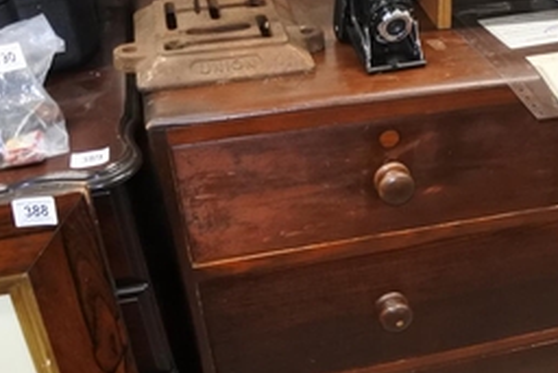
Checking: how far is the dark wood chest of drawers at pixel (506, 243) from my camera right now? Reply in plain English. The distance from the camera to the dark wood chest of drawers at pixel (506, 243) comes out to 172 centimeters.
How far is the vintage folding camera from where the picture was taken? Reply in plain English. The z-distance from the camera to the vintage folding camera is 154 centimeters.
